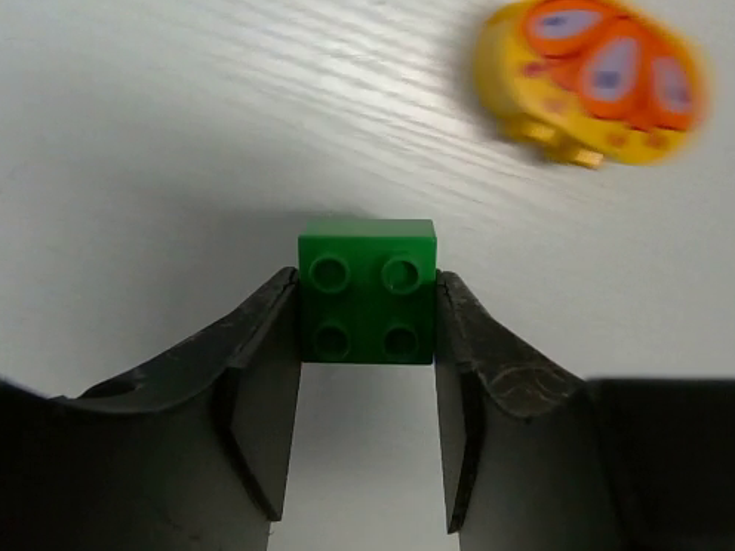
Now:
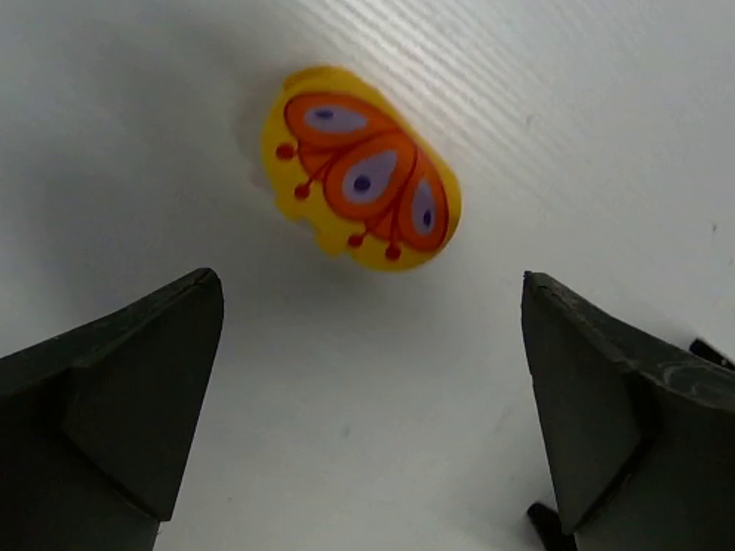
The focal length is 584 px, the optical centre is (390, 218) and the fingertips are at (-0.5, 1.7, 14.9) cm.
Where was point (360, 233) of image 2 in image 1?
[624, 131]
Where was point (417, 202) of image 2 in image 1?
[663, 82]
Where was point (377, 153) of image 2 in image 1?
[614, 45]
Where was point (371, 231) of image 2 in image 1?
[632, 126]
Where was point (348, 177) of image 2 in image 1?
[596, 77]
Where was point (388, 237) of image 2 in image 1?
[650, 126]
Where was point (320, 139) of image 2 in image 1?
[562, 47]
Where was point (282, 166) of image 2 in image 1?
[535, 87]
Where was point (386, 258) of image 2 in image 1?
[652, 148]
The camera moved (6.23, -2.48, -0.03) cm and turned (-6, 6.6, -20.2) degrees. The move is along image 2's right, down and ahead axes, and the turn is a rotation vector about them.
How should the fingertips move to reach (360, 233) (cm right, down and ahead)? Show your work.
Match in image 1: (624, 131)
Lens distortion: small
Without the rotation = (624, 131) rotated by (6, -6.6, 20.2) degrees = (578, 147)
Shift in x = 578 - 360 = 218 px
Pixels from centre = 578 - 390 = 188 px
Depth = (focal length × move right - pixels from centre × move ahead) / shift = (584 × 6.23 - 188 × (-0.03)) / 218 = (3638.32 - (-5.64)) / 218 = 3643.96 / 218 = 16.7 cm
Right of the camera = (x - centre x) × depth / focal length = (360 - 390) × 16.7 / 584 = -0.9 cm
Down from the camera = (y - centre y) × depth / focal length = (233 - 218) × 16.7 / 584 = 0.4 cm
Offset = (right, down, depth) - fingertips = (-0.9, 0.4, 16.7) - (-0.5, 1.7, 14.9) = (-0.4, -1.3, 1.8) cm
Would closing now pinch that exact spot? no
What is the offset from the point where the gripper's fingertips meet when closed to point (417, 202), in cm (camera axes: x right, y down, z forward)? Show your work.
Match in image 1: (663, 82)
Lens distortion: small
Without the rotation = (663, 82) rotated by (6, -6.6, 20.2) degrees = (630, 115)
Shift in x = 630 - 417 = 213 px
Pixels from centre = 630 - 390 = 240 px
Depth = (focal length × move right - pixels from centre × move ahead) / shift = (584 × 6.23 - 240 × (-0.03)) / 213 = (3638.32 - (-7.2)) / 213 = 3645.52 / 213 = 17.1 cm
Right of the camera = (x - centre x) × depth / focal length = (417 - 390) × 17.1 / 584 = 0.8 cm
Down from the camera = (y - centre y) × depth / focal length = (202 - 218) × 17.1 / 584 = -0.5 cm
Offset = (right, down, depth) - fingertips = (0.8, -0.5, 17.1) - (-0.5, 1.7, 14.9) = (1.3, -2.2, 2.2) cm
Would closing now pinch that exact spot? no
